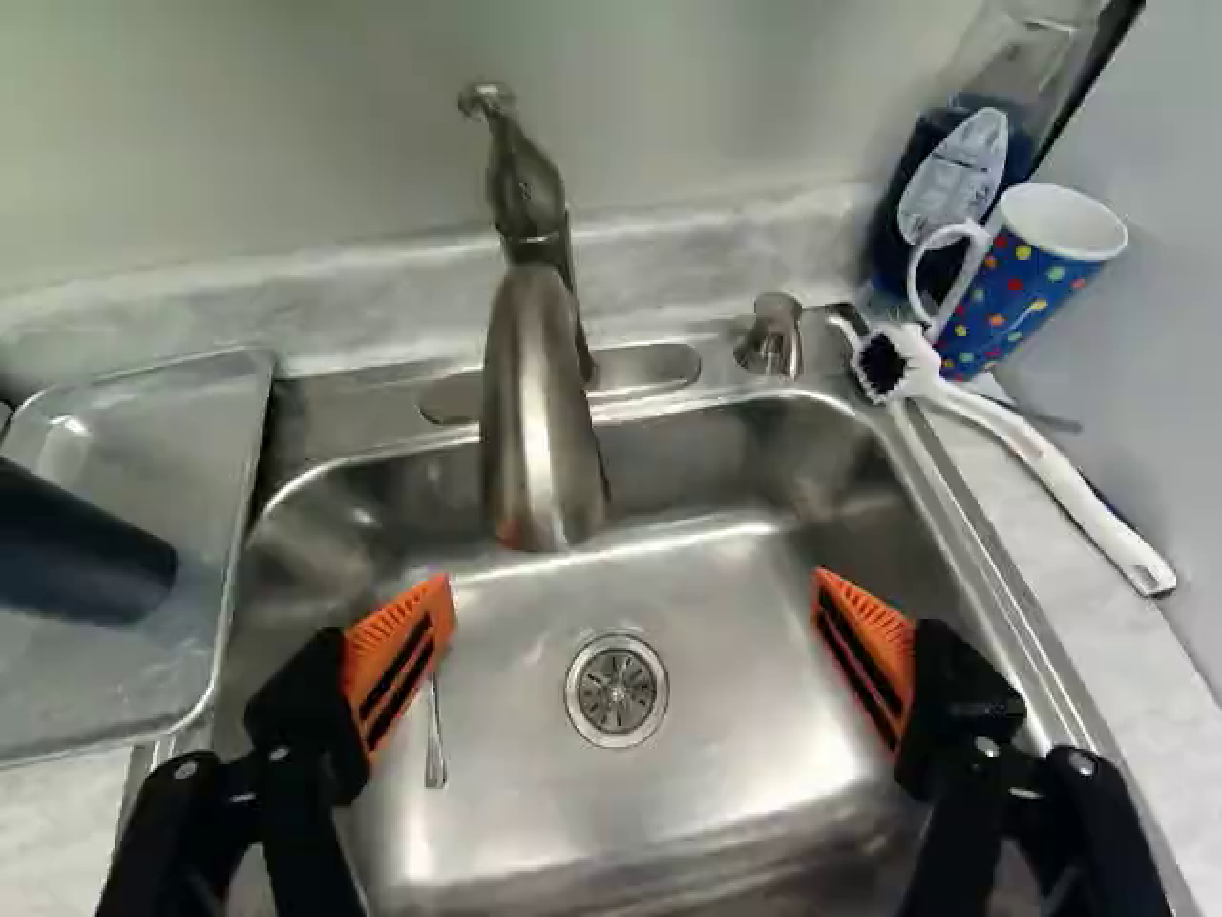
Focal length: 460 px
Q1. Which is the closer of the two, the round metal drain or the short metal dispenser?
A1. short metal dispenser

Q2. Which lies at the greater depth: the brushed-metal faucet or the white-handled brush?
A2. white-handled brush

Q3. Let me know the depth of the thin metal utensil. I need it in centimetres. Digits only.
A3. 47.9

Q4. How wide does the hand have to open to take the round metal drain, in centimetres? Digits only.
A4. 11.2

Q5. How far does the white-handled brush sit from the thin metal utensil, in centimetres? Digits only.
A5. 62.8

